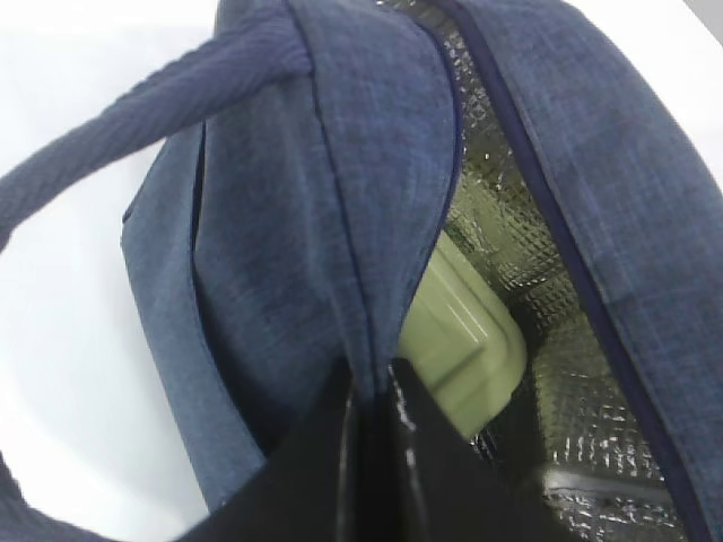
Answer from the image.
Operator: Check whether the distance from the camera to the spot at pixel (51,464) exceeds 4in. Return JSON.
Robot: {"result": true}
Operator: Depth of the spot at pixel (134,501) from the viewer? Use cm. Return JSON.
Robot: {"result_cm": 25.6}
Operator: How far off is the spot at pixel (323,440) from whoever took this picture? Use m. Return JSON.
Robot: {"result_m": 0.084}
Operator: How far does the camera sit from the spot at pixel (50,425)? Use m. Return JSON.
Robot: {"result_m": 0.256}
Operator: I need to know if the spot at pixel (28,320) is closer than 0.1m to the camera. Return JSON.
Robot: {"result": false}
